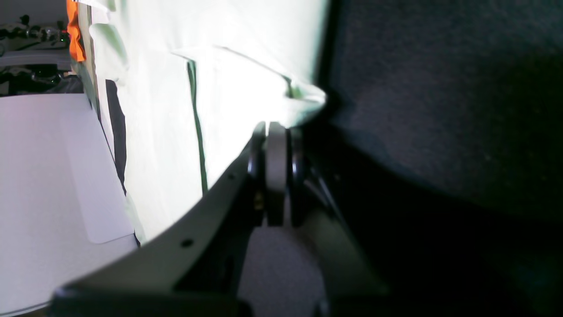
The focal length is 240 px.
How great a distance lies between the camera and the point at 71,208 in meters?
0.552

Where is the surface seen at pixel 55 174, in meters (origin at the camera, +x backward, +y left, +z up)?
(-0.567, 0.539, -0.036)

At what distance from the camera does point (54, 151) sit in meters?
0.587

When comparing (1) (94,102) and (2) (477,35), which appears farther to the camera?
(1) (94,102)

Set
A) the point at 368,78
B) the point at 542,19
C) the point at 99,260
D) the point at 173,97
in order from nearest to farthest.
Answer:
the point at 542,19
the point at 368,78
the point at 173,97
the point at 99,260

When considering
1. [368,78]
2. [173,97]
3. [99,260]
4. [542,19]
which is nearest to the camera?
[542,19]

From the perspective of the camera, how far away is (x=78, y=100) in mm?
662

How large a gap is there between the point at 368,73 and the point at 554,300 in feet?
0.281

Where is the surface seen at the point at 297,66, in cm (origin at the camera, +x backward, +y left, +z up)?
(-10.9, -0.7, 4.2)

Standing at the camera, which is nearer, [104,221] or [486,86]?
[486,86]

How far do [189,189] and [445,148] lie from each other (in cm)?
22.5

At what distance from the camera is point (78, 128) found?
2.070ft

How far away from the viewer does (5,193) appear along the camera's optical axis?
51.6cm

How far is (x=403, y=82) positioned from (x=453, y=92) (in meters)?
0.016

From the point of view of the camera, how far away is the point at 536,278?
65 millimetres

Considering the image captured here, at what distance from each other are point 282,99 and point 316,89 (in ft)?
0.058

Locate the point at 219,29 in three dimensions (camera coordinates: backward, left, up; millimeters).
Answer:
(-152, 40, 82)

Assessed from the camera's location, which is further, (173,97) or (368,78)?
(173,97)

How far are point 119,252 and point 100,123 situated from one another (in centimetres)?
35.1

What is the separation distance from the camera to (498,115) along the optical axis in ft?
0.215

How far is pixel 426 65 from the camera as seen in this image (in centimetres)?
7.6

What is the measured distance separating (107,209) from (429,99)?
700 millimetres

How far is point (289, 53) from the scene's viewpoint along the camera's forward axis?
113 mm
